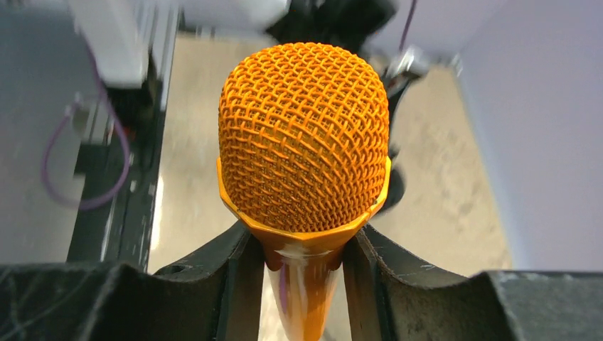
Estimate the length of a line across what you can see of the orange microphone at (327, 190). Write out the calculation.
Physical size ≈ 4.8 cm
Opposite edges: (220, 196), (387, 188)
Apparent size = √((387 − 220)² + (196 − 188)²) = 167 px
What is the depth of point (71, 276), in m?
0.03
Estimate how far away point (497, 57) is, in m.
0.74
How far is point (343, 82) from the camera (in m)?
0.07
